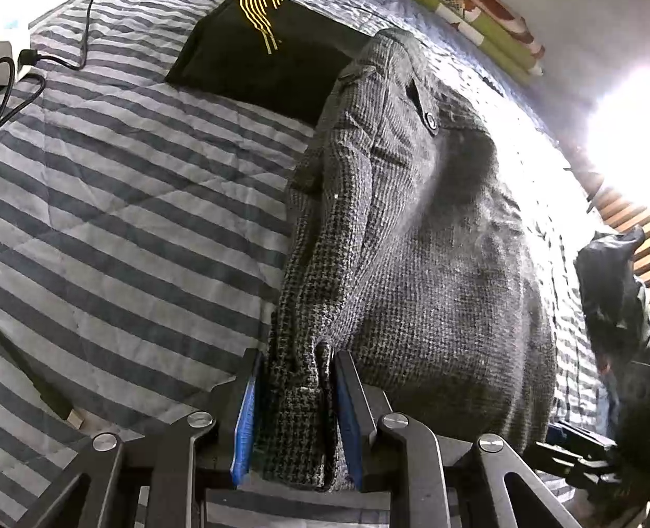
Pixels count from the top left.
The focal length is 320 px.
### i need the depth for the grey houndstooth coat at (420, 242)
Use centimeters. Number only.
20.5

